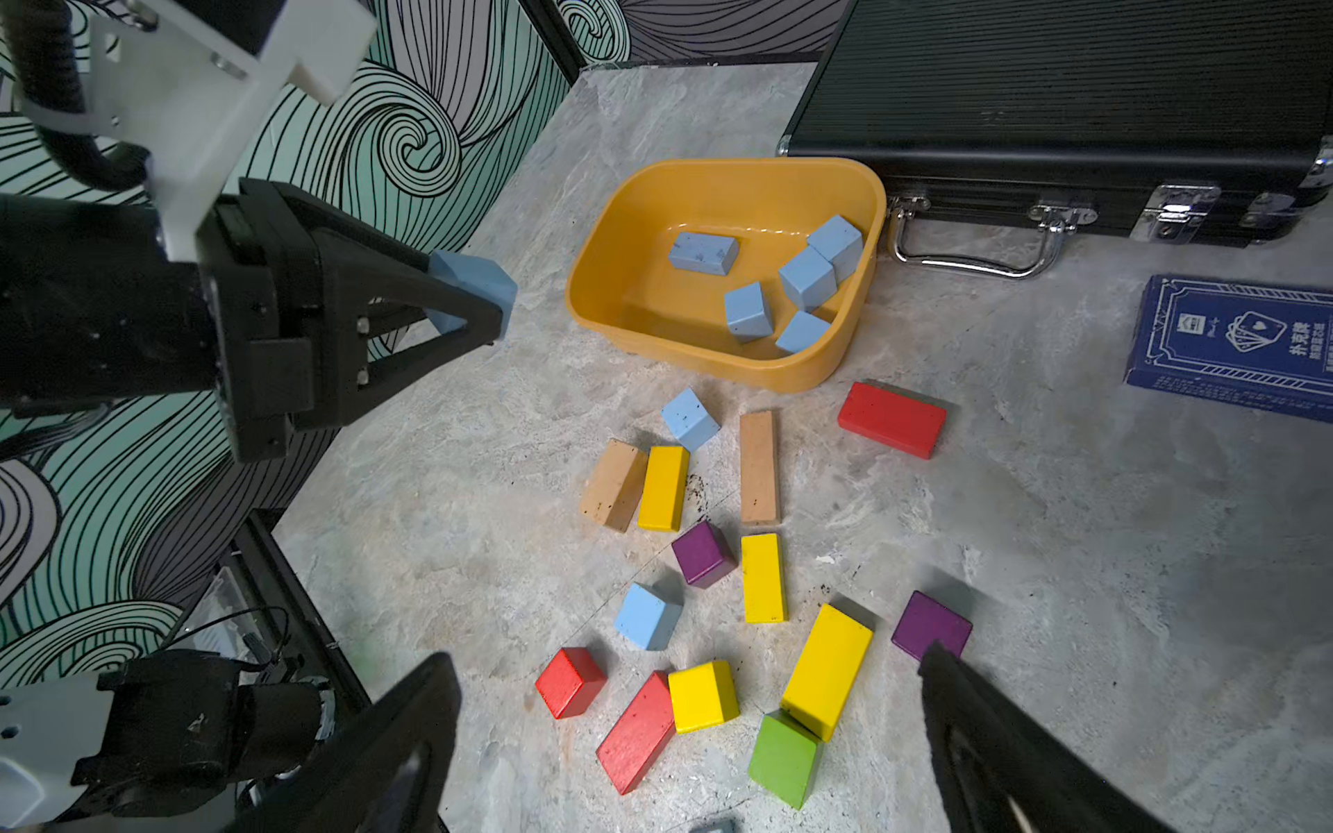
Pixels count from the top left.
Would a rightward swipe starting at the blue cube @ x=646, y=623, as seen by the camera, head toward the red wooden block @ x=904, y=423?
yes

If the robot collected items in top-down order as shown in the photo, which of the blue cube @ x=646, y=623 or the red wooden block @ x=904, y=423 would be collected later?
the blue cube

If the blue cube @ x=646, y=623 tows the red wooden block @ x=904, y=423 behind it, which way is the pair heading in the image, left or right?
left

